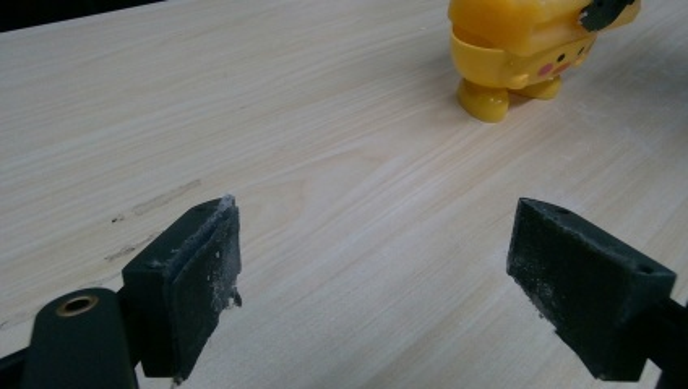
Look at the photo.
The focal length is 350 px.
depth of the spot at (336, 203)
Its depth is about 21cm.
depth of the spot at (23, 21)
Its depth is about 38cm.
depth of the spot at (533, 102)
Its depth is about 28cm.
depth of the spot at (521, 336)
Its depth is about 16cm.
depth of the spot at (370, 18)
Its depth is about 39cm.
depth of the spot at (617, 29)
Its depth is about 37cm.
